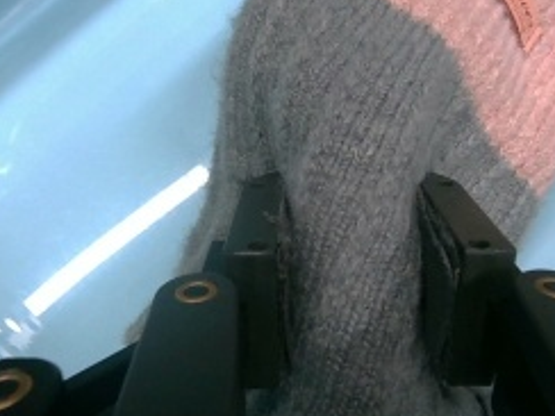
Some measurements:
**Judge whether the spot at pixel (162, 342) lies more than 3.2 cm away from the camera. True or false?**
true

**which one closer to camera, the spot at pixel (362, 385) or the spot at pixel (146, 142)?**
spot at pixel (362, 385)

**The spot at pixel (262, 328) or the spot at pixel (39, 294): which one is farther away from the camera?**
spot at pixel (39, 294)

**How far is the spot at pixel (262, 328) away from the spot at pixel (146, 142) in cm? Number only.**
10.2

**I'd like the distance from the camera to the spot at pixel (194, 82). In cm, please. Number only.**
16.7

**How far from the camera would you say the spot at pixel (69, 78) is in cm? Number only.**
16.9

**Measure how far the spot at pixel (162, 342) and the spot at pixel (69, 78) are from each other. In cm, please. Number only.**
13.4

